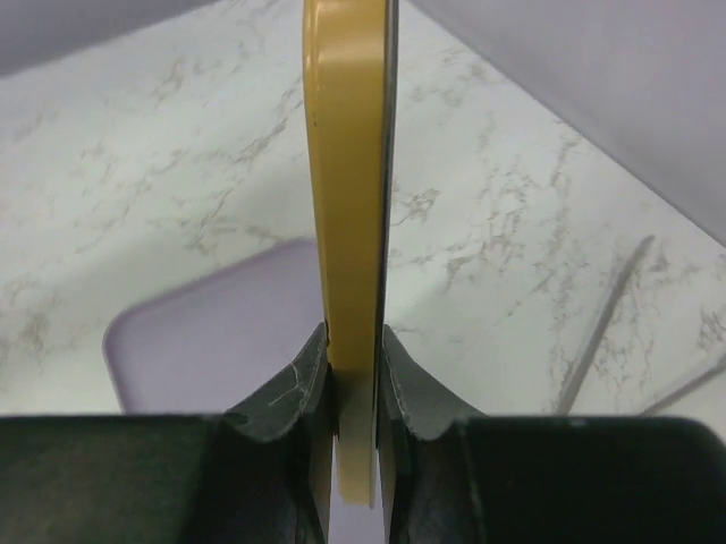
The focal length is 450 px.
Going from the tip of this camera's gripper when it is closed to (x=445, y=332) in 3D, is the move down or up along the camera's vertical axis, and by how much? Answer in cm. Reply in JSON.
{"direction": "down", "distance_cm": 3.7}

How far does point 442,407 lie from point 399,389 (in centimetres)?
1.2

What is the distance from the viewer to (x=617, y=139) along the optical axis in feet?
1.82

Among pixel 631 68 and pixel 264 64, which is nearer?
pixel 631 68

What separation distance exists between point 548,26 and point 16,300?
657 mm

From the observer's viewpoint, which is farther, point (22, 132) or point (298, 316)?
point (22, 132)

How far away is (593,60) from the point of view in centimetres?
52.6

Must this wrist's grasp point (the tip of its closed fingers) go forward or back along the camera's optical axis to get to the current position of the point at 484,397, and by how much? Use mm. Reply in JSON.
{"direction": "forward", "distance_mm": 251}

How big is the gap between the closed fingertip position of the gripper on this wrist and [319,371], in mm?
47

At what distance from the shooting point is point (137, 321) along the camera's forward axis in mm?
399

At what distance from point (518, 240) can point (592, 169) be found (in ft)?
0.52

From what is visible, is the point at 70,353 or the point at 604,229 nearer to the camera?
the point at 70,353

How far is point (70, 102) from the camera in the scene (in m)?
0.52

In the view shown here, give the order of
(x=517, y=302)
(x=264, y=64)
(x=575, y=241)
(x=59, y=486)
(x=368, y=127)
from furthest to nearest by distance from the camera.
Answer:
(x=264, y=64) > (x=575, y=241) > (x=517, y=302) > (x=368, y=127) > (x=59, y=486)

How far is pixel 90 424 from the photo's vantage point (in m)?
0.03

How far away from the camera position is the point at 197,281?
0.42 meters

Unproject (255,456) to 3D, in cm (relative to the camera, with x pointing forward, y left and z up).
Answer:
(4.4, 1.1, -1.8)

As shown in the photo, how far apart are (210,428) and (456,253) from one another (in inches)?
17.69

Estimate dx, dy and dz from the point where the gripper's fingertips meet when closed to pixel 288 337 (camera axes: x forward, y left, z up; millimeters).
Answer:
(257, 64, -38)

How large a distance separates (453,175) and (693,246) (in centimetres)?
28.7

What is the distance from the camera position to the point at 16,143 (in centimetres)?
48.3

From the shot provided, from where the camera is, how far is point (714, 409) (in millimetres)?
414

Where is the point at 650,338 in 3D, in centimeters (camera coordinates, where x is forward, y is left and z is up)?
(44.3, -29.2, -6.6)

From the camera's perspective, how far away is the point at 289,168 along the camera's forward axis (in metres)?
0.50

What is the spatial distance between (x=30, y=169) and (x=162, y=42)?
0.24 meters

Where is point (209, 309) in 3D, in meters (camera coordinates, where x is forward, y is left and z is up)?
(0.411, 0.141, -0.034)

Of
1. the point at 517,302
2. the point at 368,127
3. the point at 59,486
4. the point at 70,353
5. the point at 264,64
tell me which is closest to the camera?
the point at 59,486
